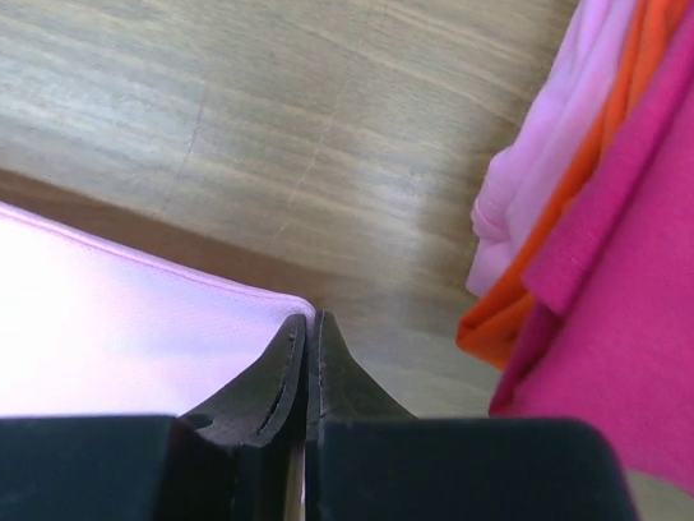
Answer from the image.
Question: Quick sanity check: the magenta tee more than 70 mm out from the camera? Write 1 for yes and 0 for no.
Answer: 1

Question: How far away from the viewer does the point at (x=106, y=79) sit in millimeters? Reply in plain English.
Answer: 189 mm, roughly.

